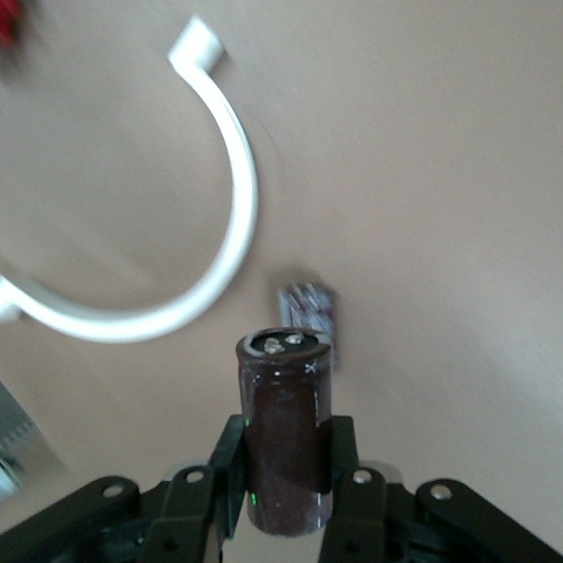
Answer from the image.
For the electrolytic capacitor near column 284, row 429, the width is 0.03 metres.
